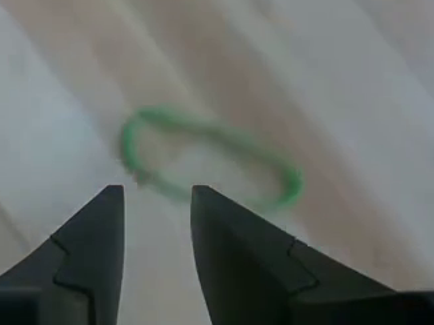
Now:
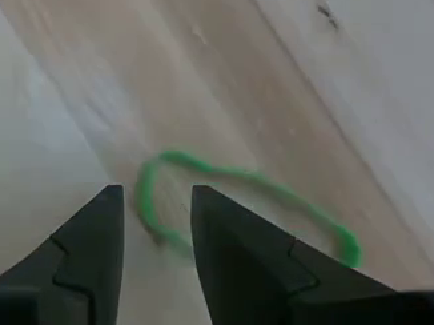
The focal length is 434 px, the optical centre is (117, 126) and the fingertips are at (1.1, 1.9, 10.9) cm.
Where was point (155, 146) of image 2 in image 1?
[132, 105]
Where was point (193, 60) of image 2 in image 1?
[156, 39]
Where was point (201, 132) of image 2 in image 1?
[167, 93]
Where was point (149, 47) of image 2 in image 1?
[120, 30]
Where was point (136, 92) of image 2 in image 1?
[112, 65]
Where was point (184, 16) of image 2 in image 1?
[146, 7]
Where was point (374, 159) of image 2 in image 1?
[308, 110]
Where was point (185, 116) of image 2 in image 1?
[154, 82]
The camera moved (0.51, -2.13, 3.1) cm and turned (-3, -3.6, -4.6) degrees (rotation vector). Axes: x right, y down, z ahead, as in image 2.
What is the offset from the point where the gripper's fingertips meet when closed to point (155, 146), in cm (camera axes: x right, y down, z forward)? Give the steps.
In image 1: (132, 105)
Lens distortion: small
Corrected for the turn = (132, 105) rotated by (3, 3.6, 4.6) degrees = (162, 84)
Disparity in y = 84 - 146 = -62 px
Pixels from centre = 84 - 126 = -42 px
Depth = (focal length * move down - pixels from centre * move ahead) / disparity = (434 * (-2.13) - (-42) * 3.1) / (-62) = (-924.42 - (-130.2)) / (-62) = -794.22 / (-62) = 12.8 cm
Right of the camera = (x - centre x) * depth / focal length = (155 - 117) * 12.8 / 434 = 1.1 cm
Down from the camera = (y - centre y) * depth / focal length = (146 - 126) * 12.8 / 434 = 0.6 cm
Offset = (right, down, depth) - fingertips = (1.1, 0.6, 12.8) - (1.1, 1.9, 10.9) = (0.0, -1.3, 1.9) cm
Would closing now pinch that exact spot? no
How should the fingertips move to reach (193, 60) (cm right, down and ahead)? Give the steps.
In image 1: (156, 39)
Lens distortion: small
Corrected for the turn = (156, 39) rotated by (3, 3.6, 4.6) degrees = (192, 19)
Disparity in y = 19 - 60 = -41 px
Pixels from centre = 19 - 126 = -107 px
Depth = (focal length * move down - pixels from centre * move ahead) / disparity = (434 * (-2.13) - (-107) * 3.1) / (-41) = (-924.42 - (-331.7)) / (-41) = -592.72 / (-41) = 14.5 cm
Right of the camera = (x - centre x) * depth / focal length = (193 - 117) * 14.5 / 434 = 2.5 cm
Down from the camera = (y - centre y) * depth / focal length = (60 - 126) * 14.5 / 434 = -2.2 cm
Offset = (right, down, depth) - fingertips = (2.5, -2.2, 14.5) - (1.1, 1.9, 10.9) = (1.4, -4.1, 3.6) cm
Would closing now pinch that exact spot? no
